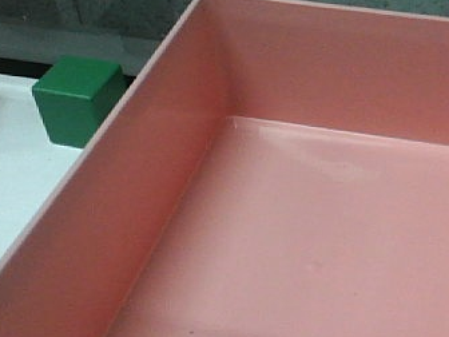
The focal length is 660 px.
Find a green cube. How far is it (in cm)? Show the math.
Pixel: (79, 90)
Edge pixels: (47, 131), (99, 60)
Size in the image = √((99 - 47)² + (131 - 60)²) = 88 px
True size ≈ 6.7 cm
Depth = focal length · true size / size in the image = 660 · 6.7 / 88 = 50.2 cm
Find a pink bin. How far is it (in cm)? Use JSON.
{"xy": [300, 211], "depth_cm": 46.5}
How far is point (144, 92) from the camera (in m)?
0.398
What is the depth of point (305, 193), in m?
0.478
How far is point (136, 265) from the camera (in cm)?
41.8
